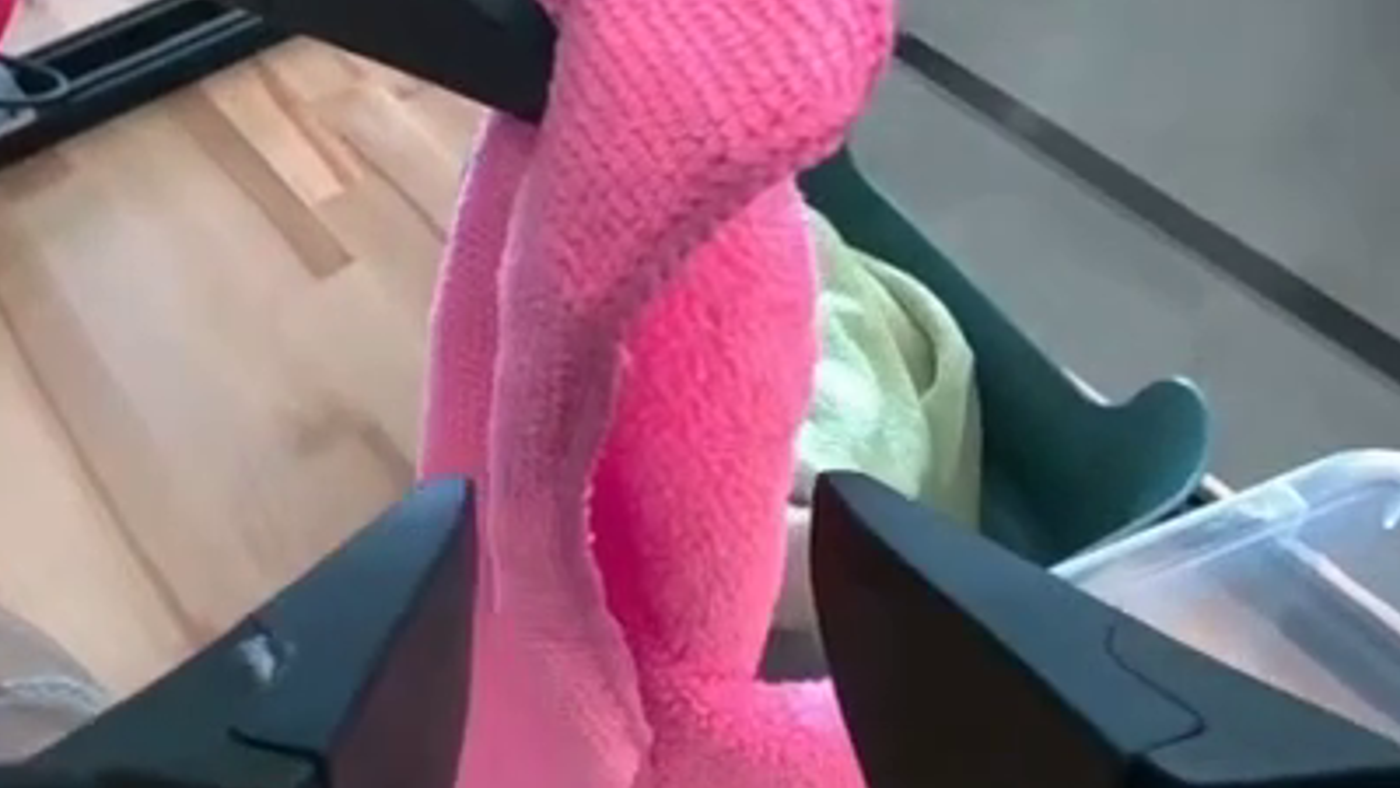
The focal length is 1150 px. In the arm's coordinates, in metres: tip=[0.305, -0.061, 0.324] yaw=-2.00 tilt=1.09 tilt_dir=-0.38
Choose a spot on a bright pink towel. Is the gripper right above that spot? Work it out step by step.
Bright pink towel: pixel (659, 772)
Going straight down, the gripper lands at: (681, 667)
Gap right in the image ≈ -0.003 m
Gap up in the image ≈ -0.008 m
Image right, in the arm's axes = (cos(yaw), sin(yaw)) = (cos(-2.00), sin(-2.00)) = (-0.416, -0.909)
Image up, in the arm's axes = (-sin(yaw), cos(yaw)) = (0.909, -0.416)
Move = gap right × image right + gap up × image up = -0.003 × (-0.416, -0.909) + (-0.008) × (0.909, -0.416) = (-0.006, 0.006) m
New position = tip + move = (0.305, -0.061) + (-0.006, 0.006) = (0.299, -0.055) m
Length of the move = √((-0.006)² + 0.006²) = 0.008 m
Lined up (within 0.02 m)? 0.008 < 0.02, so yes
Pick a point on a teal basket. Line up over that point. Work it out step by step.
Teal basket: pixel (1097, 464)
Going straight down, the gripper lands at: (681, 667)
Gap right in the image ≈ 0.163 m
Gap up in the image ≈ 0.189 m
Image right, in the arm's axes = (cos(yaw), sin(yaw)) = (cos(-2.00), sin(-2.00)) = (-0.416, -0.909)
Image up, in the arm's axes = (-sin(yaw), cos(yaw)) = (0.909, -0.416)
Move = gap right × image right + gap up × image up = 0.163 × (-0.416, -0.909) + 0.189 × (0.909, -0.416) = (0.104, -0.227) m
New position = tip + move = (0.305, -0.061) + (0.104, -0.227) = (0.409, -0.288) m
Length of the move = √(0.104² + (-0.227)²) = 0.250 m
Lined up to begin with (within 0.02 m)? 0.250 ≥ 0.02, so no
